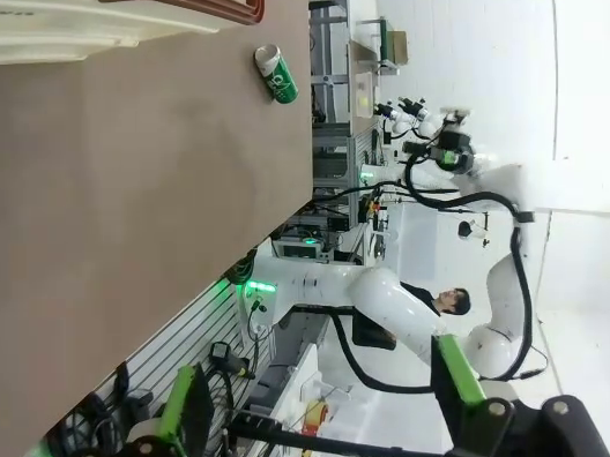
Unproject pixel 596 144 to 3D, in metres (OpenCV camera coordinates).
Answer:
(2.959, -0.857, 3.473)

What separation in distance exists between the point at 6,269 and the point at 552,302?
15.906ft

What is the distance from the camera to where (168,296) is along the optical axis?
2.000ft

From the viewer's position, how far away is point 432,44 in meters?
3.74

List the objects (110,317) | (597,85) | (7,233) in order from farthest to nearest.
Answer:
(597,85) → (110,317) → (7,233)

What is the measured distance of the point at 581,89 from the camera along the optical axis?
337.8 cm

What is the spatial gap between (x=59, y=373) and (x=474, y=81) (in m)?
4.18

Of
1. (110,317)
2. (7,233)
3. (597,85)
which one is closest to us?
(7,233)

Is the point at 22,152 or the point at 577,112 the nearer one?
the point at 22,152

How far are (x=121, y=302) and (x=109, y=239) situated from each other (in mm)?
88

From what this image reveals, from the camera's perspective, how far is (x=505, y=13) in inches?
134.47

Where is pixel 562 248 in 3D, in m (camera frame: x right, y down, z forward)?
(2.729, 0.206, 3.872)

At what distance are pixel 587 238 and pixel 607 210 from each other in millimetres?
372

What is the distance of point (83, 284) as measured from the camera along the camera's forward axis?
42.4 cm

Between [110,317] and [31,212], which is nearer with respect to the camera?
[31,212]

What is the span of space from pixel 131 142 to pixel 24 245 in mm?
211

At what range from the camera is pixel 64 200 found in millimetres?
387

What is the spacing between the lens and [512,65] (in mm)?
3549

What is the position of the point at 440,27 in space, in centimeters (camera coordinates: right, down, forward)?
(134.0, -198.5, 365.6)

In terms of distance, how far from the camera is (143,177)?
53.5cm

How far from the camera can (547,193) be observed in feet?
12.49

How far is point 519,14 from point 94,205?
4300mm

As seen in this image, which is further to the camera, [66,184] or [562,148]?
[562,148]
